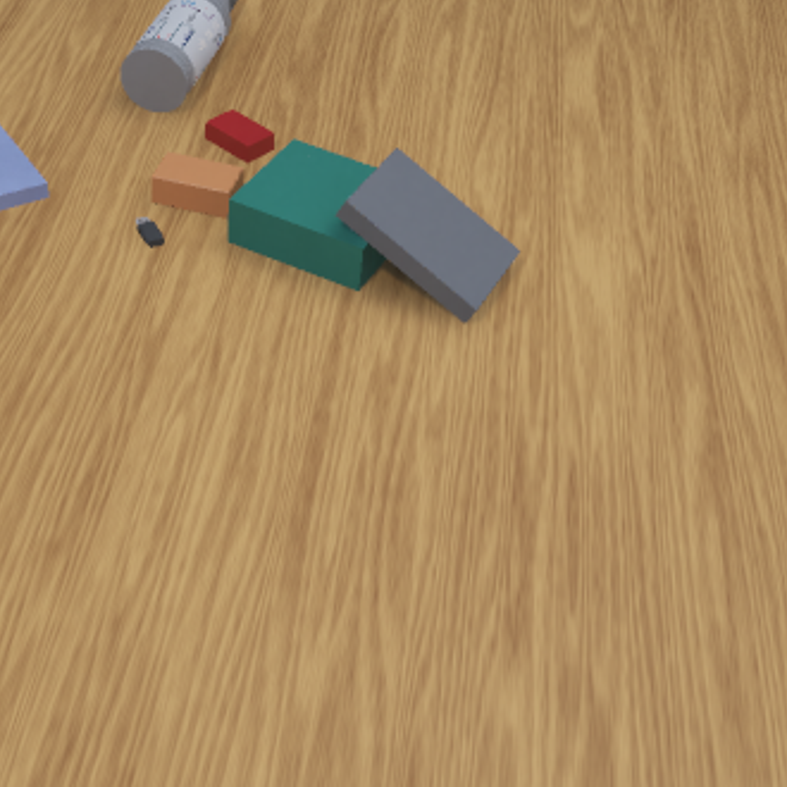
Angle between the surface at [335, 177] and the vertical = 90 degrees
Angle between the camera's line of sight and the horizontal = 42 degrees
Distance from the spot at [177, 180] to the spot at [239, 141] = 0.065 m
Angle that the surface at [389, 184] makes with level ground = 25 degrees
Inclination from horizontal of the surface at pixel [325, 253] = 90 degrees
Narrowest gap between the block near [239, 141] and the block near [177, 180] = 0.032 m
